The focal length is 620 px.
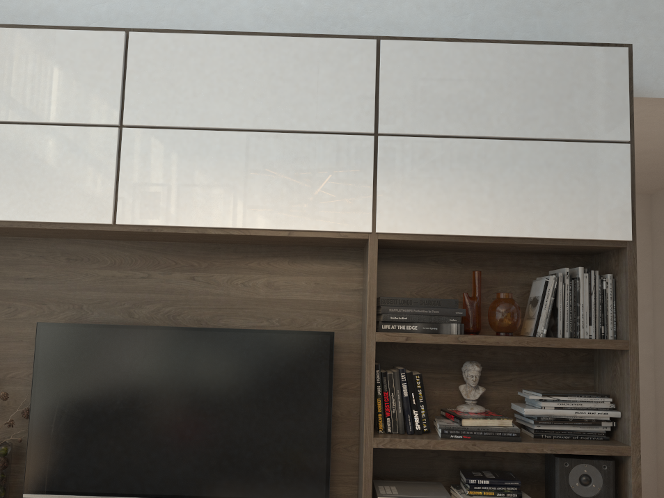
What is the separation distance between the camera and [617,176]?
241cm

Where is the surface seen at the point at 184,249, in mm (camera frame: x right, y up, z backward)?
(-646, -2, -2691)

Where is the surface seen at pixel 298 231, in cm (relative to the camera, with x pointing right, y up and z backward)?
(-13, 7, -239)

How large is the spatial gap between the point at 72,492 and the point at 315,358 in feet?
3.61

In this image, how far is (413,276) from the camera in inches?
106

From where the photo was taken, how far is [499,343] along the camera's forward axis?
92.4 inches

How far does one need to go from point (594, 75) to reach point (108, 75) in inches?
75.4

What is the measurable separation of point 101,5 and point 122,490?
212 centimetres

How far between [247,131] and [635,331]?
65.9 inches

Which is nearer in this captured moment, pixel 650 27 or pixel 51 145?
pixel 51 145

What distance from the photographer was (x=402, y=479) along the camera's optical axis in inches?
102

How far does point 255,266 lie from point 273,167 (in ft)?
1.63

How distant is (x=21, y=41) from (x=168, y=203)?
888mm

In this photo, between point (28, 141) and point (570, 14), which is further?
point (570, 14)

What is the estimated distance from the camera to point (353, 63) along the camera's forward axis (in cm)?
245

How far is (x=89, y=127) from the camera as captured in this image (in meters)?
2.41

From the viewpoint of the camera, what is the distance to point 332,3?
9.32 feet

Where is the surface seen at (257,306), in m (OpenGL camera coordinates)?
(-0.32, -0.25, -2.67)

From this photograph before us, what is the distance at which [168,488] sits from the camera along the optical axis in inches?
96.2

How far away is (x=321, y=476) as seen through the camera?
96.7 inches
